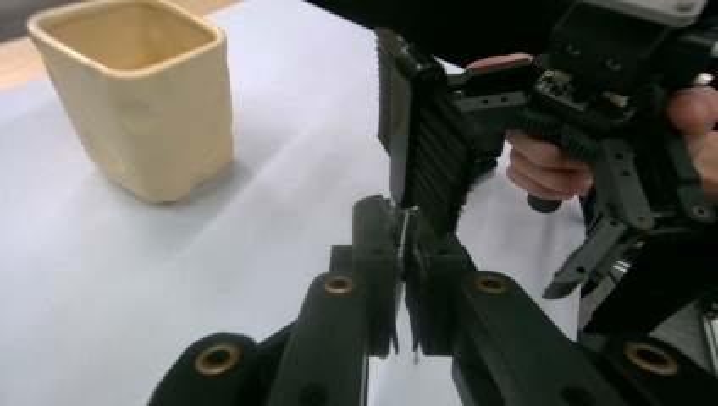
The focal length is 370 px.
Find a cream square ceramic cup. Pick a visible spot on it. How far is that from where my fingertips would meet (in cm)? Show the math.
Where the fingertips would meet: at (390, 227), depth ~ 11.4 cm
Cream square ceramic cup: at (136, 54), depth ~ 25.8 cm
Ahead = object depth - fingertip depth = 25.8 - 11.4 = 14.4 cm
Right of the fingertips ~ -16.8 cm
Down from the fingertips ~ -11.3 cm
Distance = sqrt(ahead**2 + right**2 + down**2) = sqrt(14.4**2 + (-16.8)**2 + (-11.3)**2) = 24.8 cm
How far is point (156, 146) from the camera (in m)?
0.221
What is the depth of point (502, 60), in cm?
22.3
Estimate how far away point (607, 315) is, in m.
0.471
